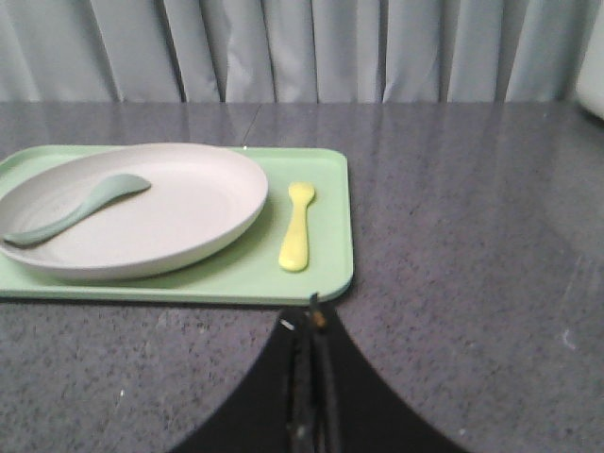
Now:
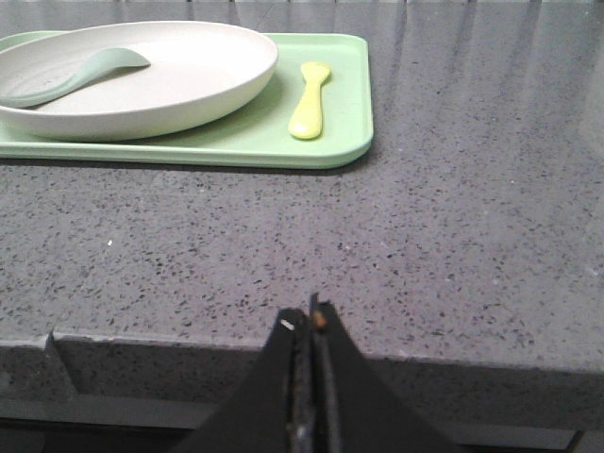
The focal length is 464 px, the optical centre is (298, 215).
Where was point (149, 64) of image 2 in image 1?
[150, 186]
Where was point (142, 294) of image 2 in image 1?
[152, 451]
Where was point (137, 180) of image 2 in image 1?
[143, 320]
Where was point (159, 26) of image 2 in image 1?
[159, 148]
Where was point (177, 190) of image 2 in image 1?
[180, 331]
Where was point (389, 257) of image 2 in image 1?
hidden
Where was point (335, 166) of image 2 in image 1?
[320, 302]
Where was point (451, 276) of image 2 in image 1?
hidden
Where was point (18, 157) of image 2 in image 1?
[34, 296]
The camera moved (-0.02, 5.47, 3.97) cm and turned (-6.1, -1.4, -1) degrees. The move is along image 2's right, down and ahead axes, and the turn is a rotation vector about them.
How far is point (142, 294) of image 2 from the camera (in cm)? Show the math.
Same point in image 1: (152, 451)
Lens distortion: small
Corrected for the turn = (152, 451) rotated by (6.1, 1.4, 1) degrees = (167, 388)
Disparity in y = 388 − 294 = 94 px
Pixels from centre = 388 − 215 = 173 px
Depth = (focal length × move down − pixels from centre × move ahead) / disparity = (464 × 5.47 − 173 × 3.97) / 94 = (2538.08 − 686.81) / 94 = 1851.27 / 94 = 19.7 cm
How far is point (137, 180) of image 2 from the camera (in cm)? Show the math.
Same point in image 1: (143, 320)
Lens distortion: small
Corrected for the turn = (143, 320) rotated by (6.1, 1.4, 1) degrees = (157, 266)
Disparity in y = 266 − 180 = 86 px
Pixels from centre = 266 − 215 = 51 px
Depth = (focal length × move down − pixels from centre × move ahead) / disparity = (464 × 5.47 − 51 × 3.97) / 86 = (2538.08 − 202.47) / 86 = 2335.61 / 86 = 27.2 cm
